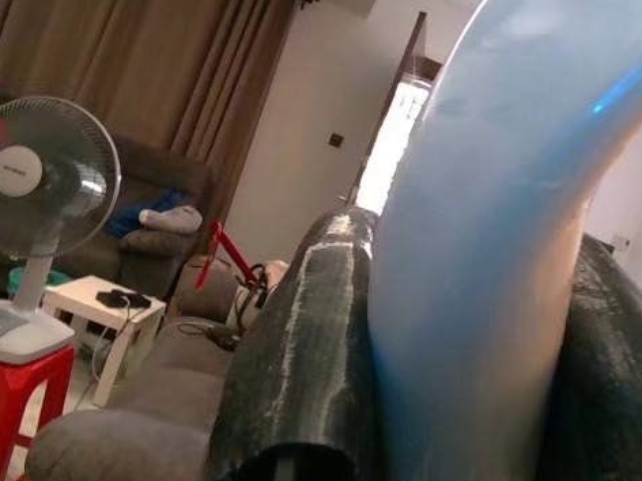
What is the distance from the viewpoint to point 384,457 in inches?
2.43

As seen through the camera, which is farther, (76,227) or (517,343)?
(76,227)

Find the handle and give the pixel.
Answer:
[518, 175]

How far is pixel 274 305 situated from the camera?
6.8 cm

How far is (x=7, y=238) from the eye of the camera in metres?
1.141

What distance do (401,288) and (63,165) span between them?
121.5 cm

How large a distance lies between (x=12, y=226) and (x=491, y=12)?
1.246 meters

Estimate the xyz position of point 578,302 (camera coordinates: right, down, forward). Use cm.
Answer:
(2.9, 0.7, 6.0)

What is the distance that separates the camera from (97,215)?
117.1 centimetres

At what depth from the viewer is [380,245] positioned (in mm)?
61

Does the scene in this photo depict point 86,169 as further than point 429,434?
Yes

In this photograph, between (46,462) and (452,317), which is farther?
(46,462)

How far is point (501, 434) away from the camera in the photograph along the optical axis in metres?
0.059

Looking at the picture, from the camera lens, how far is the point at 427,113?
0.201 ft

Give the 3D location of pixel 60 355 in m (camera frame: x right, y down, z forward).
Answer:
(-0.569, 0.251, 1.260)

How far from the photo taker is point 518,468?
6.1 centimetres

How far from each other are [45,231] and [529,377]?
48.72 inches
